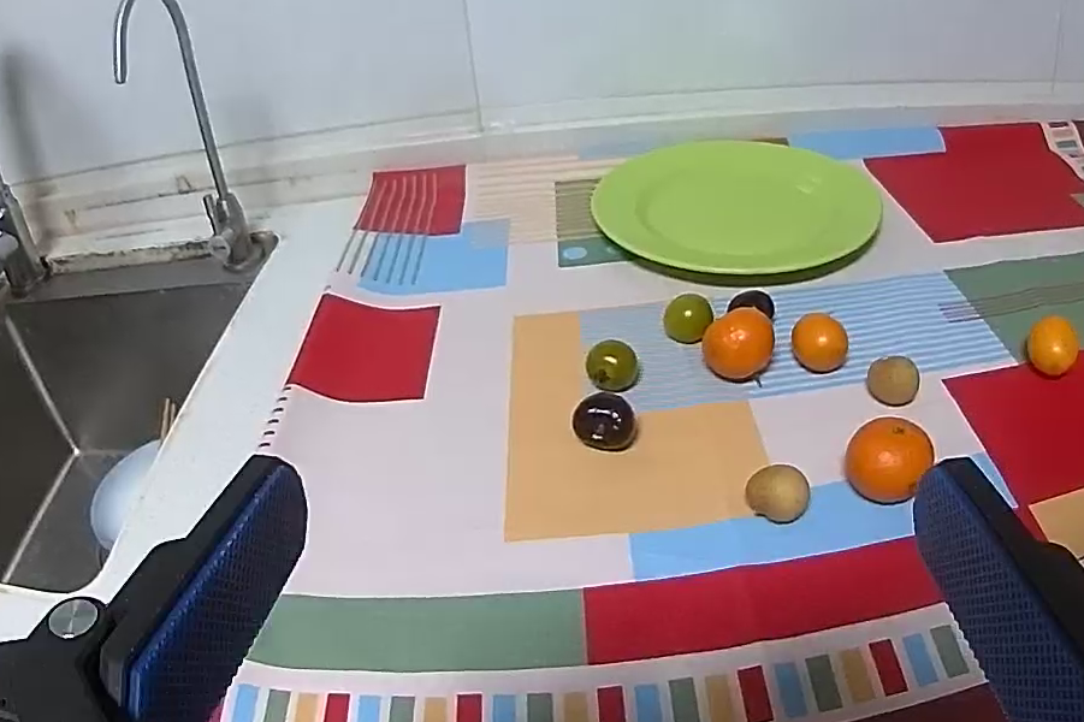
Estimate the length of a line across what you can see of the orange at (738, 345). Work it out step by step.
Actual span ≈ 4.0 cm
Edge pixels: (712, 372), (766, 318)
Span in pixels = √((766 - 712)² + (372 - 318)²) = 76 px
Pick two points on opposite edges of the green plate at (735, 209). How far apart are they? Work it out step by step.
Actual span ≈ 21.6 cm
Edge pixels: (592, 208), (881, 208)
Span in pixels = 881 - 592 = 289 px
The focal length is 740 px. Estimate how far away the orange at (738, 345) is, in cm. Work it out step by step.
Distance from the camera = focal length · actual span / span in pixels = 740 · 4.0 / 76 = 38.9 cm
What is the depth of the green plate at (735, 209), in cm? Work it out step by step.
Distance from the camera = focal length · actual span / span in pixels = 740 · 21.6 / 289 = 55.3 cm
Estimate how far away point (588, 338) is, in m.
0.440
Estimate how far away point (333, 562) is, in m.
0.298
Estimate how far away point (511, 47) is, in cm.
61.5
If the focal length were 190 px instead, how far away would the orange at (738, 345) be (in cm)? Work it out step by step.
Distance from the camera = focal length · actual span / span in pixels = 190 · 4.0 / 76 = 10.0 cm
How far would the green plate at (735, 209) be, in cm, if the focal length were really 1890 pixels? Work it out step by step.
Distance from the camera = focal length · actual span / span in pixels = 1890 · 21.6 / 289 = 141.3 cm
